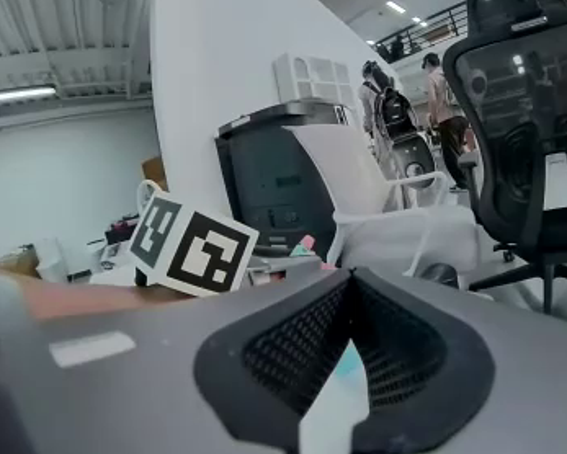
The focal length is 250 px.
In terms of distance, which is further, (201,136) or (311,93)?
(311,93)

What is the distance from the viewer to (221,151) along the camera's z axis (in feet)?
4.049

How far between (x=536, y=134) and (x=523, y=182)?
0.502 feet

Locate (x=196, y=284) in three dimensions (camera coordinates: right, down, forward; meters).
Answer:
(-0.063, 0.043, 0.191)

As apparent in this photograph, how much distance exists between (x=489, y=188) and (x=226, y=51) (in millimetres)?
2350

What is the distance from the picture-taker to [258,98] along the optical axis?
2.226 metres

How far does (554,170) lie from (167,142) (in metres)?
1.443

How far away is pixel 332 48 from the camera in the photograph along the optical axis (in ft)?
8.686

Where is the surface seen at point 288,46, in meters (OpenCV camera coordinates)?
(-0.047, -1.985, 2.298)

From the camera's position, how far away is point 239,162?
120.2 cm

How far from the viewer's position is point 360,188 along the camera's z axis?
0.871 m

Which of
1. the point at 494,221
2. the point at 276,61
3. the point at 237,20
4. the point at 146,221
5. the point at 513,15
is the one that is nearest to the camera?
the point at 146,221

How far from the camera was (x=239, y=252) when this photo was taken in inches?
8.25

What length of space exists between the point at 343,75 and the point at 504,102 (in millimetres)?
2689

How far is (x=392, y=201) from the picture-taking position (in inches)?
44.97

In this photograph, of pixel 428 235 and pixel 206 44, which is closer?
pixel 428 235

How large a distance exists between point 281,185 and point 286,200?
66 millimetres

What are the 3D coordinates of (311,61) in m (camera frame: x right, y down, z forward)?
(0.229, -1.806, 2.302)

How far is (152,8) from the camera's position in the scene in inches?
36.82

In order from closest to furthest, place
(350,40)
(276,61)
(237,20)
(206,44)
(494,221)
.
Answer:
(494,221) < (206,44) < (237,20) < (276,61) < (350,40)

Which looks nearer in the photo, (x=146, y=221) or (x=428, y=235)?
(x=146, y=221)

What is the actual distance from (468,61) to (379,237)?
1.966 ft

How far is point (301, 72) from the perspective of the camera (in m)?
2.232
